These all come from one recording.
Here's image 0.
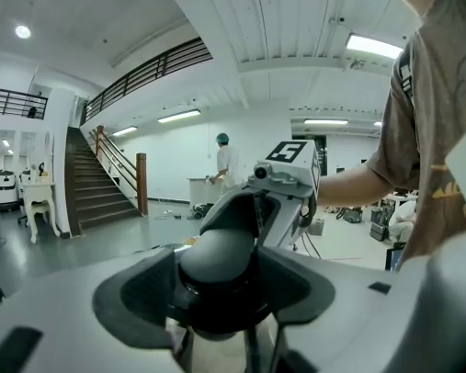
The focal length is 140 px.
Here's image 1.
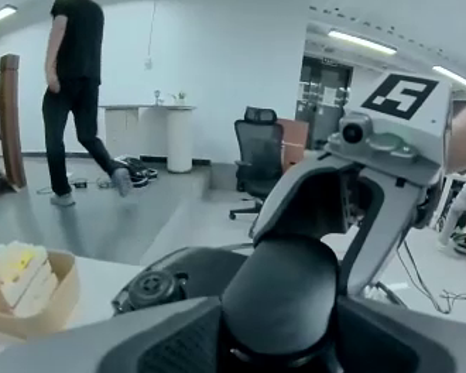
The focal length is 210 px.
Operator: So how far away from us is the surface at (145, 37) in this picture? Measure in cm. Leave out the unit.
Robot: 246
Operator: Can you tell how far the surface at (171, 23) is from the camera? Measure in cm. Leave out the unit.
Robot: 238
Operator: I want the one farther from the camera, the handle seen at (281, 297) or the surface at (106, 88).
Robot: surface at (106, 88)
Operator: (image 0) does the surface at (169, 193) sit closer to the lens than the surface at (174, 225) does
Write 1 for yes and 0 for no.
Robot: 0
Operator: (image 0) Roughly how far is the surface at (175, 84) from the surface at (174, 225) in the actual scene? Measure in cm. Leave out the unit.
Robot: 254
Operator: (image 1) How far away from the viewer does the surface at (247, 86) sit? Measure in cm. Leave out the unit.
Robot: 261
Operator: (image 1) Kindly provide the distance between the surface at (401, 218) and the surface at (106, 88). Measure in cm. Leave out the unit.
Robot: 349
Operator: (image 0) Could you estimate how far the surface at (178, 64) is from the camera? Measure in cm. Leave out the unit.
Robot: 209
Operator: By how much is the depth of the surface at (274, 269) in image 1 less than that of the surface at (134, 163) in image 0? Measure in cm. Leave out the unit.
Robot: 389
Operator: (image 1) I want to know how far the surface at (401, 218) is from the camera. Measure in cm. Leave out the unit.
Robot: 10
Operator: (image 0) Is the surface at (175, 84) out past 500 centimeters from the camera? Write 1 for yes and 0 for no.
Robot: 0
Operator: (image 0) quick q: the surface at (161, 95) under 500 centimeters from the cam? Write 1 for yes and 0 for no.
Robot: 1
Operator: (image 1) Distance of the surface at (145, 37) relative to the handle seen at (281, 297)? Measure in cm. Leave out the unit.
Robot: 332
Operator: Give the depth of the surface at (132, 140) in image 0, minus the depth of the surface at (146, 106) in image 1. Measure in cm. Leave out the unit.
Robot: 164
